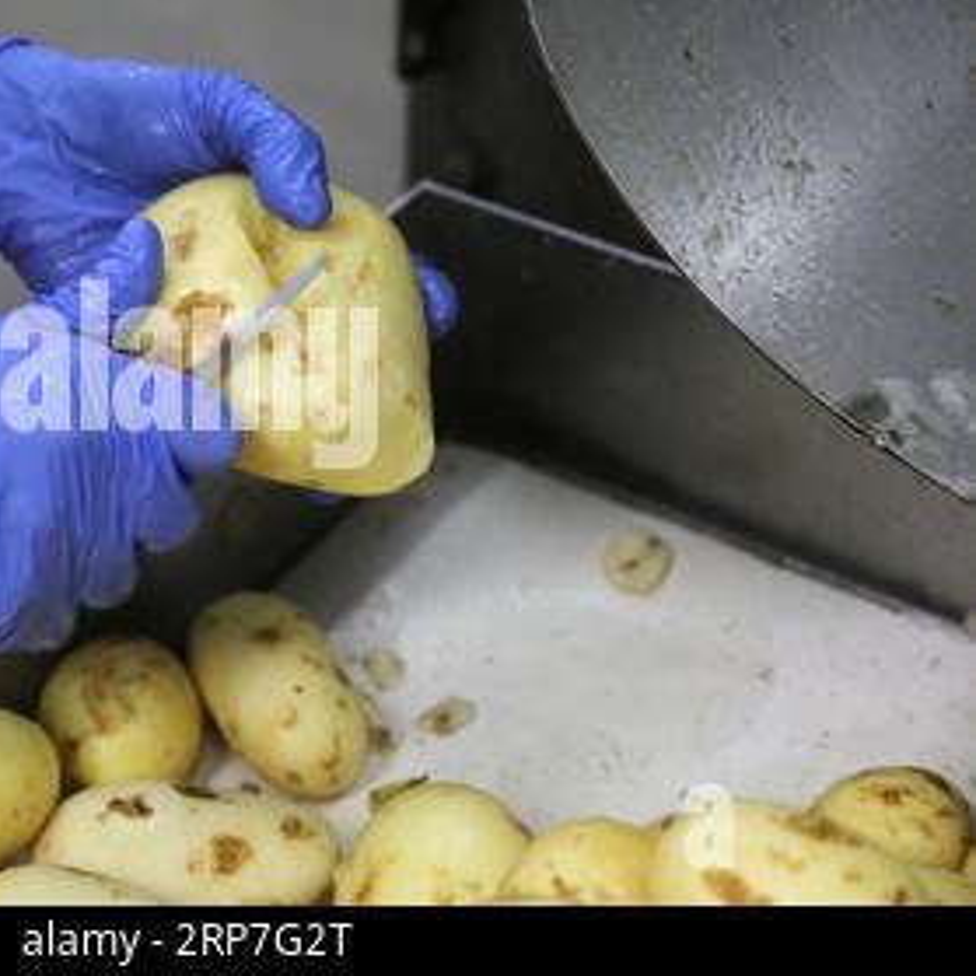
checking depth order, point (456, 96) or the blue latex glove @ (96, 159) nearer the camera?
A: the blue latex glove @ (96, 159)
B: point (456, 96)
A
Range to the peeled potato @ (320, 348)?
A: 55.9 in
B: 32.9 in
B
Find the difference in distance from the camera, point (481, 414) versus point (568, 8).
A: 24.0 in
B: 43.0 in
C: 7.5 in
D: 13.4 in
D
